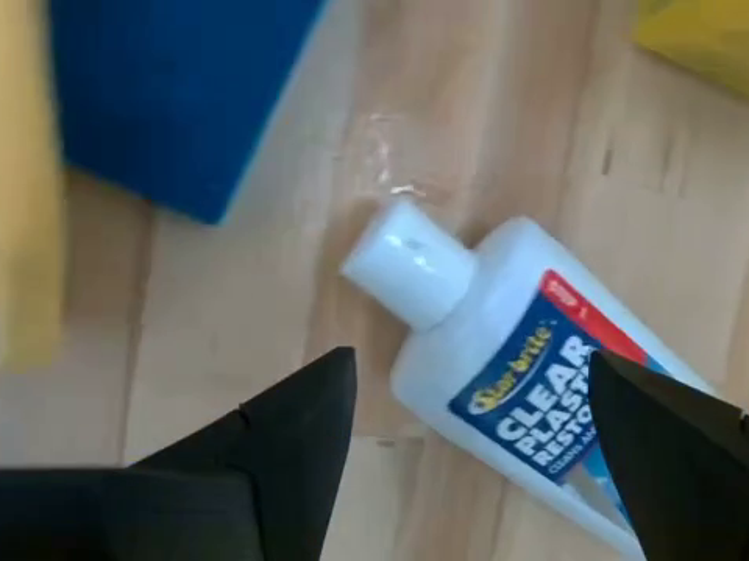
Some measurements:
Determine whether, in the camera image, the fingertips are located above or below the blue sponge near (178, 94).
below

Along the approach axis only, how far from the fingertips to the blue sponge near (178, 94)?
about 3.1 cm

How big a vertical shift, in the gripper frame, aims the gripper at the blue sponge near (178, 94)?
5.6 cm up

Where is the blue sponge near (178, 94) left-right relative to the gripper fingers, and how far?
6.9 cm left

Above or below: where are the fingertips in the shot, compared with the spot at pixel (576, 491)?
above

